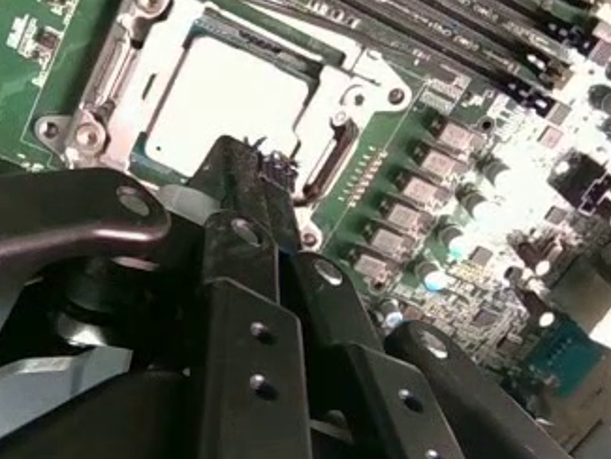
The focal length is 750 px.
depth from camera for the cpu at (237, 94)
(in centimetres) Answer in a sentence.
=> Looking through the camera, the cpu at (237, 94) is about 22.4 centimetres away.
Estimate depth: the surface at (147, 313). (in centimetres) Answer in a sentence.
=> From where the picture was taken, the surface at (147, 313) is about 11.3 centimetres away.
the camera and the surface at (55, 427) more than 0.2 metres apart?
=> no
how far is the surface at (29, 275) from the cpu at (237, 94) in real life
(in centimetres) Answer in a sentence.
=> The estimated distance from the surface at (29, 275) to the cpu at (237, 94) is 13.9 centimetres.
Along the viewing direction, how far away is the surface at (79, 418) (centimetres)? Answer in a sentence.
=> From the lens, the surface at (79, 418) is about 7.6 centimetres away.
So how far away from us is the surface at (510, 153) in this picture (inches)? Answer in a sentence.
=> The range from the camera to the surface at (510, 153) is 10.1 inches.
